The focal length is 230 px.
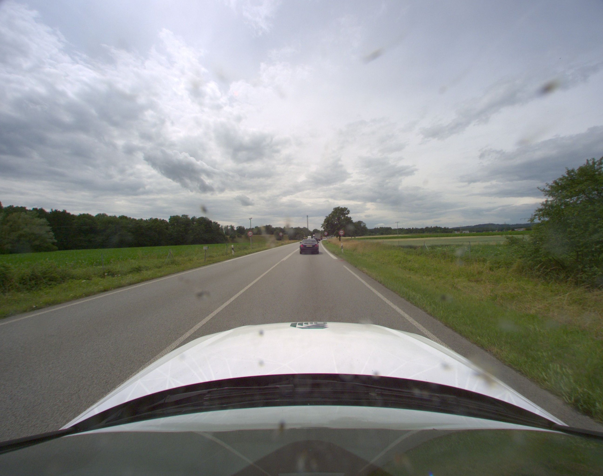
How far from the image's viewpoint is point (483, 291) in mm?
6587

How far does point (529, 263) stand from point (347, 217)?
6471cm

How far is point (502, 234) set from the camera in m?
9.14

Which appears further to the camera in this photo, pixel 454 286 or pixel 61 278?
pixel 61 278

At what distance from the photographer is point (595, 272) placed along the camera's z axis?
20.2ft

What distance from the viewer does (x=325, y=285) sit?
7.02 meters

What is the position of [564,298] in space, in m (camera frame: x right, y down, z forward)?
(6.54, 1.55, 5.71)

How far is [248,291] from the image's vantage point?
6450 millimetres

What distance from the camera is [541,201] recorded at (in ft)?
24.5

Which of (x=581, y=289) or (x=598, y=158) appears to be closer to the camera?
(x=581, y=289)

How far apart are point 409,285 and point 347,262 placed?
6826mm

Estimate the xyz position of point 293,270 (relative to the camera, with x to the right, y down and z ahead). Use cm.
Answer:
(-59, 156, 1046)

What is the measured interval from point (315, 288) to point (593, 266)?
7820 millimetres

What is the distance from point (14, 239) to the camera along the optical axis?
76.1 metres

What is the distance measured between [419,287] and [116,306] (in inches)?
302

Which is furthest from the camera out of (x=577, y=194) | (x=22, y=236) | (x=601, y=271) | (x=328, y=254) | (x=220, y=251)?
(x=22, y=236)

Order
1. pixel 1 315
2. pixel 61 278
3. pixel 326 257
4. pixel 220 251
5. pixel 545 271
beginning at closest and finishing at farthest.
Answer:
1. pixel 1 315
2. pixel 545 271
3. pixel 61 278
4. pixel 326 257
5. pixel 220 251

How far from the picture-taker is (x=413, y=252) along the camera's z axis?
19964 millimetres

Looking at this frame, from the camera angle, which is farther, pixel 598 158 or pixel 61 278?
pixel 61 278

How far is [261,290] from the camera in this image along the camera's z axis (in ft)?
21.5

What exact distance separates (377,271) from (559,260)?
676cm

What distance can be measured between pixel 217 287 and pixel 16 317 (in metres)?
3.96

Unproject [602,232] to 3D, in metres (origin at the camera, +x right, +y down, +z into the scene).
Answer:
(7.96, -0.11, 6.05)
